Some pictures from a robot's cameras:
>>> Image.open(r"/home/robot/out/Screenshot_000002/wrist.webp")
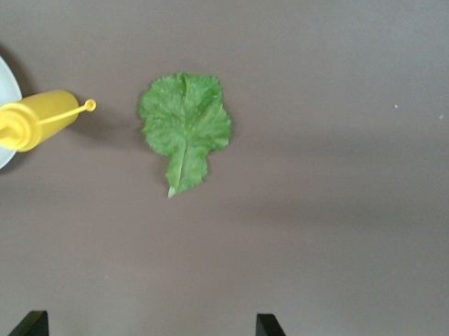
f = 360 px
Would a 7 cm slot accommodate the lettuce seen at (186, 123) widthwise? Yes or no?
No
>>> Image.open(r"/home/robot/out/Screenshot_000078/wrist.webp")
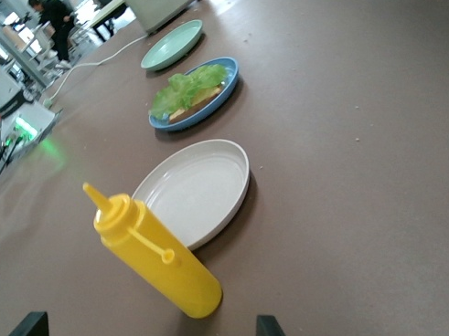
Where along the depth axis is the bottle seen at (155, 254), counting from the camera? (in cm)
29.0 cm
